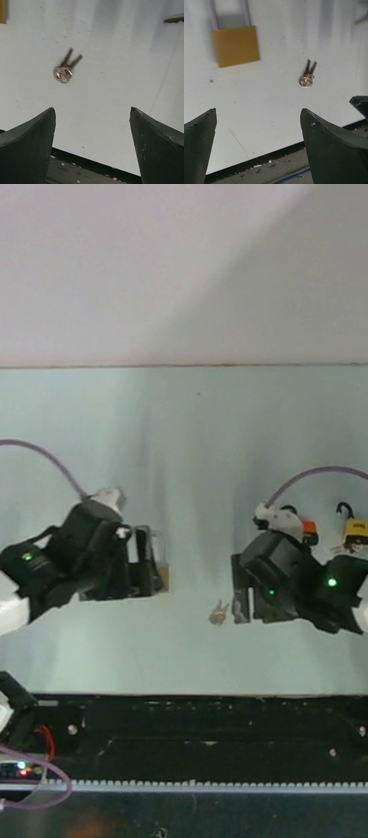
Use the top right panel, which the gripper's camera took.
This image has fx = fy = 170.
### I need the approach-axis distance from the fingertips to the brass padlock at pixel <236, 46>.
Approximately 94 millimeters.

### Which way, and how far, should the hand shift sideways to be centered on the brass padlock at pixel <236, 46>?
Just about 28 millimeters left.

